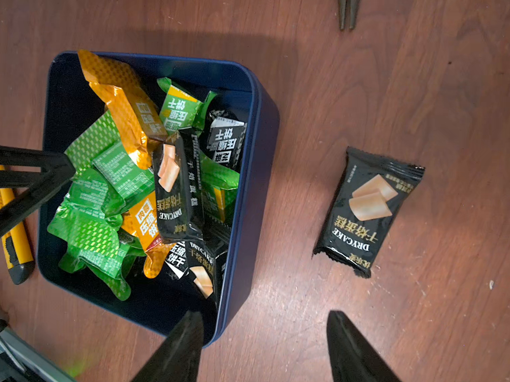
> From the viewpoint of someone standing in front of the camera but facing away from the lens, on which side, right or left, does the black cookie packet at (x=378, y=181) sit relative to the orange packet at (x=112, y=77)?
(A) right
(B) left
A
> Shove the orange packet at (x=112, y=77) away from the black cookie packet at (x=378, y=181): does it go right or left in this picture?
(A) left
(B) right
A
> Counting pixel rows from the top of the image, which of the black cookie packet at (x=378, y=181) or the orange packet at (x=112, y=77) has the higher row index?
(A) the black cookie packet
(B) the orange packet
A
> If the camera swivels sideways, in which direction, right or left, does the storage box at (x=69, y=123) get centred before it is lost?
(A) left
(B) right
A
